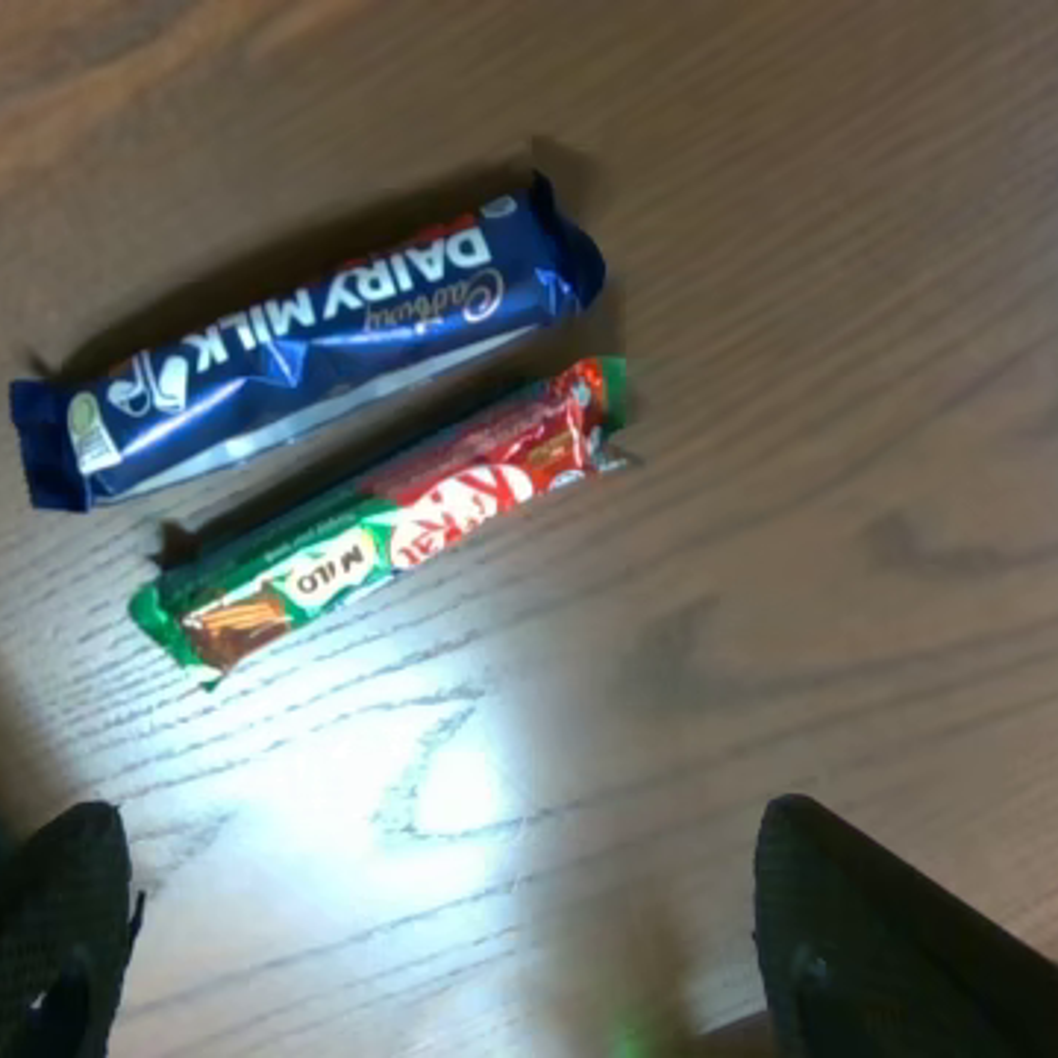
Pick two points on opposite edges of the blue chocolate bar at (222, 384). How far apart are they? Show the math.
True size ≈ 14.3 cm
Edges: (23, 462), (590, 241)
Size in the image = sqrt((590 - 23)^2 + (462 - 241)^2) = 609 px
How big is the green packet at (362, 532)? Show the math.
True size ≈ 13.7 cm
Edges: (160, 643), (627, 388)
Size in the image = sqrt((627 - 160)^2 + (643 - 388)^2) = 532 px
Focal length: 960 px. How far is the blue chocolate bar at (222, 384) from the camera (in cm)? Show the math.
Distance from the camera = focal length * true size / size in the image = 960 * 14.3 / 609 = 22.5 cm
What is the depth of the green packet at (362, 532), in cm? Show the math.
Distance from the camera = focal length * true size / size in the image = 960 * 13.7 / 532 = 24.7 cm
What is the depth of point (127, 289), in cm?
23.8
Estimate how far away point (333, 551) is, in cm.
24.1
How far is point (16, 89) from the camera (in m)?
0.220
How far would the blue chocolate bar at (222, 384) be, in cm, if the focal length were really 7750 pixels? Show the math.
Distance from the camera = focal length * true size / size in the image = 7750 * 14.3 / 609 = 182.0 cm
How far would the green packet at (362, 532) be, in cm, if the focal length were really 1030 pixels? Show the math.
Distance from the camera = focal length * true size / size in the image = 1030 * 13.7 / 532 = 26.5 cm
